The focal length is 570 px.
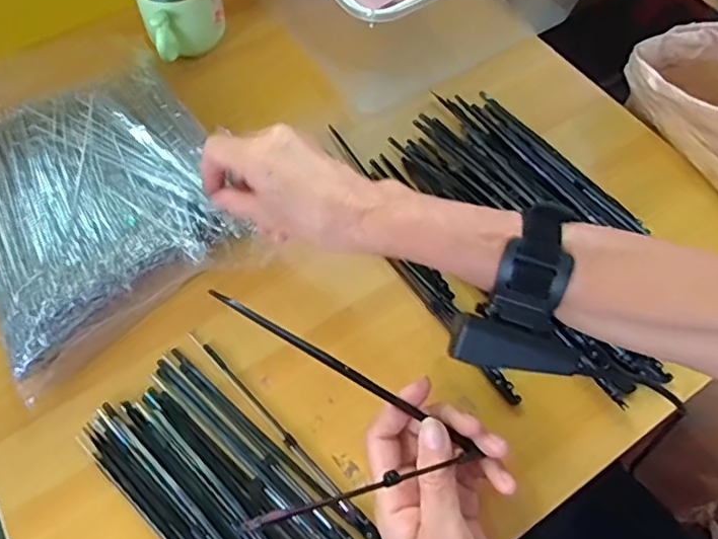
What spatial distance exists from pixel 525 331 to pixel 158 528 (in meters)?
0.254

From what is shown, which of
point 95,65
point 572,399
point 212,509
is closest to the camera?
point 212,509

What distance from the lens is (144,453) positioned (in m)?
0.377

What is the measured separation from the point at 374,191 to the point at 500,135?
210 millimetres

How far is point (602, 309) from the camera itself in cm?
32.6

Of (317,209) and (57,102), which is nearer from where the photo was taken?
(317,209)

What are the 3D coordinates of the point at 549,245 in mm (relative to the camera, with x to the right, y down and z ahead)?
(102, -14, 322)

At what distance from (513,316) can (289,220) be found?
5.66 inches

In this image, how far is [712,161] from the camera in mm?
502

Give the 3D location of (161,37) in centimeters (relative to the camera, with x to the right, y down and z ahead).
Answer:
(-17.9, -21.1, 48.8)

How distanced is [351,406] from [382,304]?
0.080 meters

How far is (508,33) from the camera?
56.6cm

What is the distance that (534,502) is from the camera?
0.394m

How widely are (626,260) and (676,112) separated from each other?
0.897ft

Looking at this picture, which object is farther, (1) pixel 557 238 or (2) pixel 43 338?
(2) pixel 43 338

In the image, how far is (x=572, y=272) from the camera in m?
0.322

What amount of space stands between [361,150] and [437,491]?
0.286 meters

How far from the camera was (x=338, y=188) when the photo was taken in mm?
346

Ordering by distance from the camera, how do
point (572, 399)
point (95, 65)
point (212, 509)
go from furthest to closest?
point (95, 65) → point (572, 399) → point (212, 509)

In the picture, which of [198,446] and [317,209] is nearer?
[317,209]

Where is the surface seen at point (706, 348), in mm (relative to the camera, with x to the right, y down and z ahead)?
(177, 39, 318)

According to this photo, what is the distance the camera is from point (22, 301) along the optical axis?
367 millimetres

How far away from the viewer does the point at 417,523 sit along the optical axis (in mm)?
333
